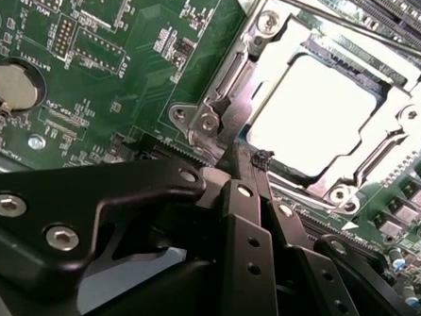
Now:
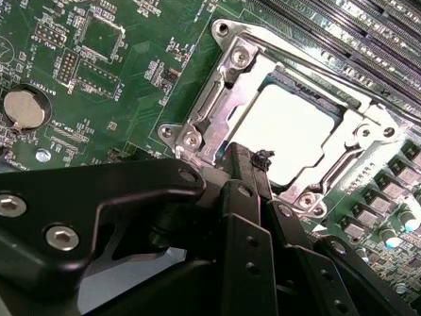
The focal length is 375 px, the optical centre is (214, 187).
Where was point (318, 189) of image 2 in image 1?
[352, 181]
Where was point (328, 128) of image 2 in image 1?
[368, 110]
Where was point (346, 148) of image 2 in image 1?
[388, 133]
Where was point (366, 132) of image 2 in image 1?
[412, 114]
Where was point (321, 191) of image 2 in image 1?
[355, 183]
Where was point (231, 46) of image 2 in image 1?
[258, 10]
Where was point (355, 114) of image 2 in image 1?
[400, 92]
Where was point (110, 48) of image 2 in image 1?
[114, 13]
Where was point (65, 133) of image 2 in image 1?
[62, 116]
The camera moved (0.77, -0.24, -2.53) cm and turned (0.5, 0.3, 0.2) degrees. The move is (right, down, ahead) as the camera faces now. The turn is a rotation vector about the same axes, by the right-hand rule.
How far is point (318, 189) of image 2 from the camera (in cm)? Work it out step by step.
In image 1: (352, 181)
Lens distortion: small
Without the rotation = (352, 181) rotated by (-0.5, -0.3, -0.2) degrees = (350, 184)
Parallax in x = 350 - 318 = 32 px
Pixels from centre = 350 - 214 = 136 px
Depth = (focal length · move right - pixels from centre · move ahead) / parallax = (375 · 0.77 - 136 · (-2.53)) / 32 = (288.75 - (-344.08)) / 32 = 632.83 / 32 = 19.8 cm
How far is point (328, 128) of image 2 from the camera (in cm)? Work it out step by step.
In image 1: (368, 110)
Lens distortion: small
Without the rotation = (368, 110) rotated by (-0.5, -0.3, -0.2) degrees = (365, 113)
Parallax in x = 365 - 328 = 37 px
Pixels from centre = 365 - 214 = 151 px
Depth = (focal length · move right - pixels from centre · move ahead) / parallax = (375 · 0.77 - 151 · (-2.53)) / 37 = (288.75 - (-382.03)) / 37 = 670.78 / 37 = 18.1 cm
